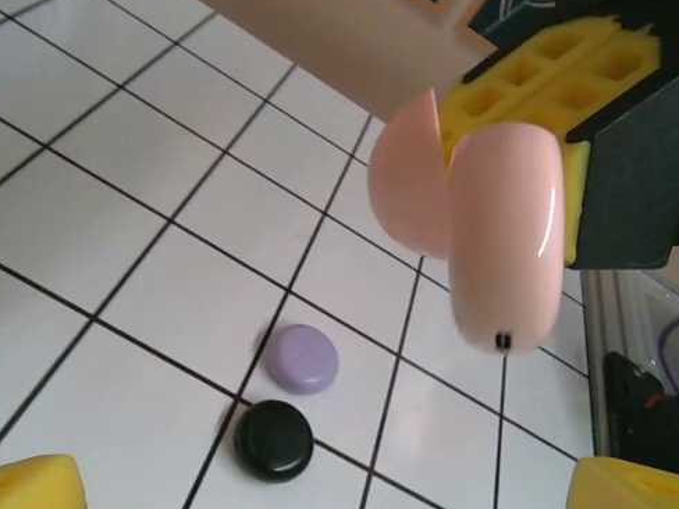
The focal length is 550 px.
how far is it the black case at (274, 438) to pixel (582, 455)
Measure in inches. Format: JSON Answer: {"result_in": 11.4}
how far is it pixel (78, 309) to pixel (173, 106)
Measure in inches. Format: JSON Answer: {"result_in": 8.7}
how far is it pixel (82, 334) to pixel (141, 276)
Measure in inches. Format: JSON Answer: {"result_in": 2.3}
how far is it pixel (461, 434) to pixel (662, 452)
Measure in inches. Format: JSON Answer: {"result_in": 7.2}
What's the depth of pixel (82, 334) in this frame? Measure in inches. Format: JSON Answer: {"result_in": 12.4}
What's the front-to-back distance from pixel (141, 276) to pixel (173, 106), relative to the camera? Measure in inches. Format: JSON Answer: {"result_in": 4.5}
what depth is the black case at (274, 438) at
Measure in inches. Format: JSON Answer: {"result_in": 12.4}
